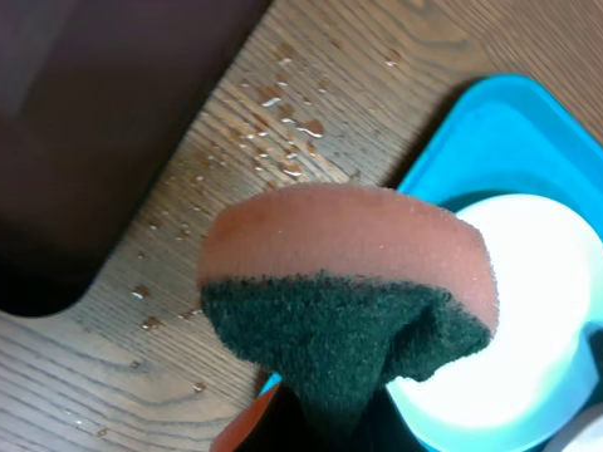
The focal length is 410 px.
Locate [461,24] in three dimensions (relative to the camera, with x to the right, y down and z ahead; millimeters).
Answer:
(105, -132, 260)

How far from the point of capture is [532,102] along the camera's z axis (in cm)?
26.1

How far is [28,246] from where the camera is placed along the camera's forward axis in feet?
0.73

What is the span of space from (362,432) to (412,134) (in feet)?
0.74

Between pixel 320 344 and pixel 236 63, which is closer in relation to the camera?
pixel 320 344

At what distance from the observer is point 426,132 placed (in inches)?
10.39

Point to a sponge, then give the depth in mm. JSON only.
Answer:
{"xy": [348, 283], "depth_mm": 57}

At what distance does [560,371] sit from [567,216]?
122mm

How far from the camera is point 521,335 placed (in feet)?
0.95

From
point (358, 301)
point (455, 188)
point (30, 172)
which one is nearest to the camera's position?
point (358, 301)

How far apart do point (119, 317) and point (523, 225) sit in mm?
266

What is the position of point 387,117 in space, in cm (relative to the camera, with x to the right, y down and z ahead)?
(5.5, -6.9, 25.7)

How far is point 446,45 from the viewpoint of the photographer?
0.26 meters

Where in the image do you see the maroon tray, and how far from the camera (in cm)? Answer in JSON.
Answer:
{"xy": [53, 126], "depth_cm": 21.9}

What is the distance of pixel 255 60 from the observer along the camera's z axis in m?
0.24

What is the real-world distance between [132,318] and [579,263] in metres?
0.31

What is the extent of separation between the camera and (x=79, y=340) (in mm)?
237

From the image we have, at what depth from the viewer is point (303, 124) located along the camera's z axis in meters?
0.25

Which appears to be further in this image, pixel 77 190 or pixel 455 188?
pixel 455 188
